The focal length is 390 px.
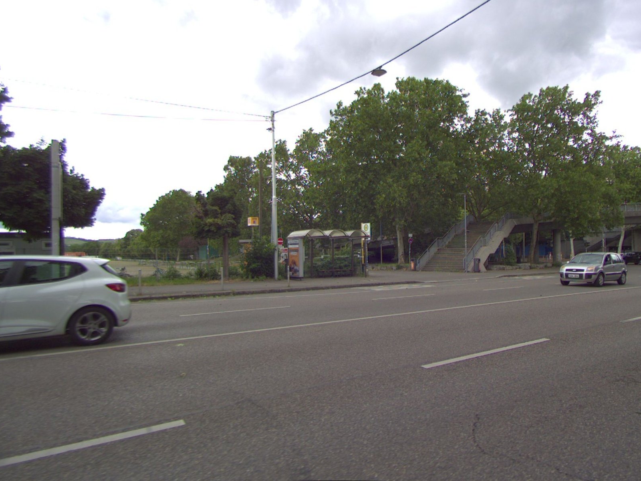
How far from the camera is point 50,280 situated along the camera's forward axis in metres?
6.57

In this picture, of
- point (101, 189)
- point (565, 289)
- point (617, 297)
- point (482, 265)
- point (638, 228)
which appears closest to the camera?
point (617, 297)

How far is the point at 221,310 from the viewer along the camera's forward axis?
388 inches

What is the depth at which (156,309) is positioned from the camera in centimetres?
718

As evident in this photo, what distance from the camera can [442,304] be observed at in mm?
10341

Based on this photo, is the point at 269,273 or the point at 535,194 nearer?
the point at 269,273

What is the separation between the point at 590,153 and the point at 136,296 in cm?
4105

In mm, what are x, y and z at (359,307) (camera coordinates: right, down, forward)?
(1000, 1640, 9955)

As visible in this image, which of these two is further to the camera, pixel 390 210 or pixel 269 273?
pixel 390 210

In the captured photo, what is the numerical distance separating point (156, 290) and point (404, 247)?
36491 millimetres

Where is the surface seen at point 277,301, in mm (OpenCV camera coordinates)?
(-1244, 1688, 11508)

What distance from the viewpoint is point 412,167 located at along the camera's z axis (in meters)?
32.0

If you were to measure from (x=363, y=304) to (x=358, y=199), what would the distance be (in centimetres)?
2432

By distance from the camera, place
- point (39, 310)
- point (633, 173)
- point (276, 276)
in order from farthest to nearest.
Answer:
1. point (633, 173)
2. point (276, 276)
3. point (39, 310)

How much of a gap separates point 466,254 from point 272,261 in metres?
16.7

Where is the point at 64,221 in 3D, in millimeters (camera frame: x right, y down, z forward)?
(-10634, -757, 17031)

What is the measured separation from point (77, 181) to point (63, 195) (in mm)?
1922

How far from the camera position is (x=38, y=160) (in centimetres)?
1552

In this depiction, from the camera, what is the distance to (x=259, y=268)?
22.1 meters

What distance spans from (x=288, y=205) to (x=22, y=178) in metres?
37.3

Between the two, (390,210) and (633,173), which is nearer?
(390,210)

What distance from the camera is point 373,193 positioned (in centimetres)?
3384

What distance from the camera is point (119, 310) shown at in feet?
22.3
